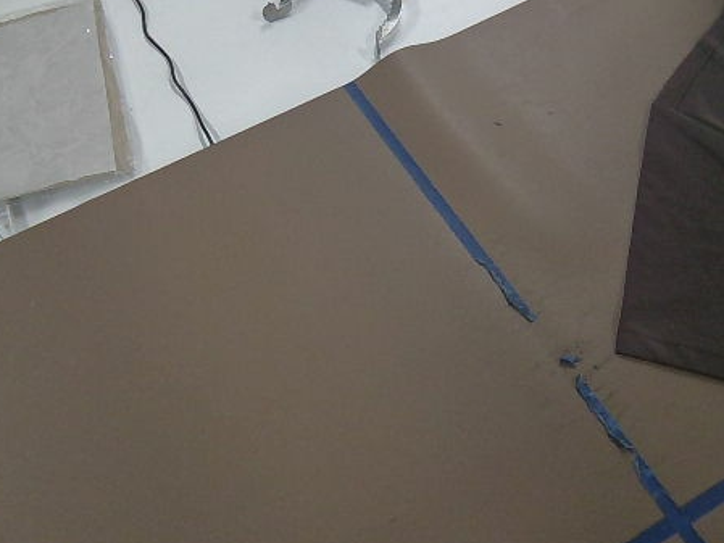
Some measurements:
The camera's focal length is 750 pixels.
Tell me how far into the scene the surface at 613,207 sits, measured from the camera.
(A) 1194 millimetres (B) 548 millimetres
B
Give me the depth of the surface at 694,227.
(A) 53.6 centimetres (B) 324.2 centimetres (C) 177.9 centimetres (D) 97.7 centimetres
A
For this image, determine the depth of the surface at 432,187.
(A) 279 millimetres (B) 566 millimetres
B
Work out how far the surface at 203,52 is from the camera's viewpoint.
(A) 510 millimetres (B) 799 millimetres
B
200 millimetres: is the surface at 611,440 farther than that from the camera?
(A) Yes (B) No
A
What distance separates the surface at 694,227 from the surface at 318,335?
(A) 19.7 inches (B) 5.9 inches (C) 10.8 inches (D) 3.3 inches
C
